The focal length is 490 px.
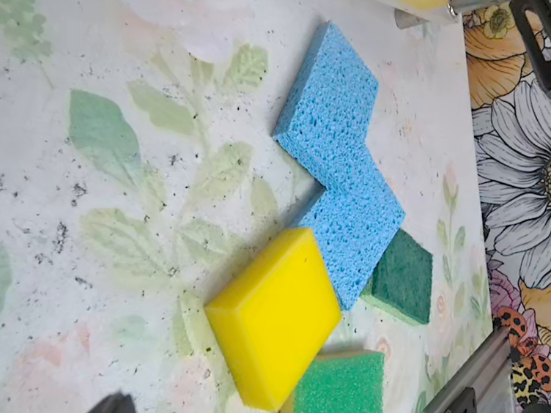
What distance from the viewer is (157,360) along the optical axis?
28.6 centimetres

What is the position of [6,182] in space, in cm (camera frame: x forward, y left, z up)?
(23.3, 10.8, 1.1)

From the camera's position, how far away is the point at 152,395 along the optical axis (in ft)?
0.926

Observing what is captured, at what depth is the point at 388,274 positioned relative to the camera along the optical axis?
0.446 metres

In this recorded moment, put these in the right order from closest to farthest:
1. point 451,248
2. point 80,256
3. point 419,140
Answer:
point 80,256 < point 419,140 < point 451,248

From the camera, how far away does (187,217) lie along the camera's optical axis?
30.2 centimetres

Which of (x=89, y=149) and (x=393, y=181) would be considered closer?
(x=89, y=149)

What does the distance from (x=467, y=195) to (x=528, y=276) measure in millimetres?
209

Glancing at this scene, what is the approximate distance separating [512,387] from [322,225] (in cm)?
61.7

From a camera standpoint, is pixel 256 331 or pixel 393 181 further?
pixel 393 181

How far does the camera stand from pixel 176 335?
295 millimetres

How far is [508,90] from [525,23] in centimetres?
43.5

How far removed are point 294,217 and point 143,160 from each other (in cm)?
12.9

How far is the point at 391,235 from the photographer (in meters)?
0.428

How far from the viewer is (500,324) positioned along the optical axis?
0.813m

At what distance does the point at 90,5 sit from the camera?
26.1cm

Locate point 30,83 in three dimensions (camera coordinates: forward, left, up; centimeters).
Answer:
(24.0, 10.5, 5.3)

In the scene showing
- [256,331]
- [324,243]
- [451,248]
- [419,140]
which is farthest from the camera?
[451,248]

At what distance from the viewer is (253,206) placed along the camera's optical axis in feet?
1.123

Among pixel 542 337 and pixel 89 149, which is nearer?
pixel 89 149

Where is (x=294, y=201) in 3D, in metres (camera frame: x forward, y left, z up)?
(0.376, -0.016, 0.005)

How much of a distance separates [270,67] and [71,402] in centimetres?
22.1

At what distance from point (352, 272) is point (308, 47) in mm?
173
